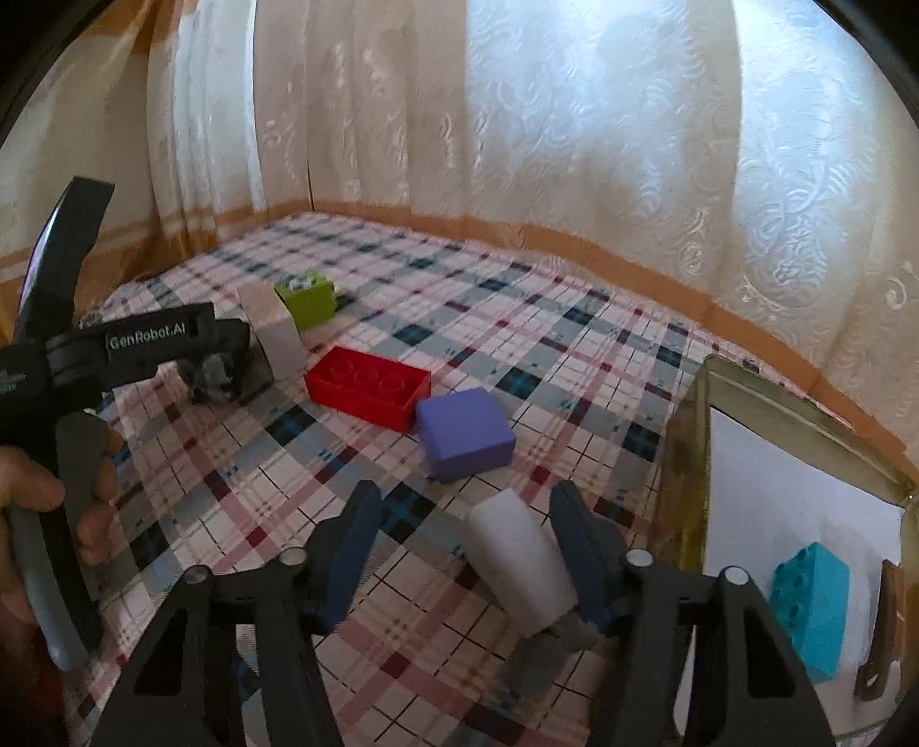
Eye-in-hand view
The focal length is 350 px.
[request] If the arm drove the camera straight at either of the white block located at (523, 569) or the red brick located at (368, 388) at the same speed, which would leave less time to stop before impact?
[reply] The white block.
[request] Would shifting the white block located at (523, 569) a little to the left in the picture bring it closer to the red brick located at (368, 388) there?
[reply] Yes.
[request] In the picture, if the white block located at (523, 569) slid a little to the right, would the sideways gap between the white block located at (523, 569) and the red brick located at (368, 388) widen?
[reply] Yes.
